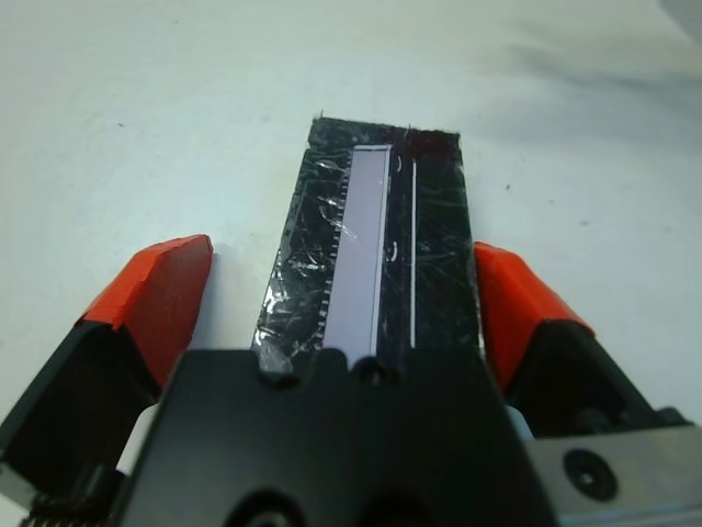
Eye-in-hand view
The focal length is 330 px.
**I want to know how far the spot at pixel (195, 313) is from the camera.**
Roughly 10.2 cm from the viewpoint.

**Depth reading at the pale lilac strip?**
Depth: 9.4 cm.

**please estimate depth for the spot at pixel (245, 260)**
Depth: 11.4 cm.

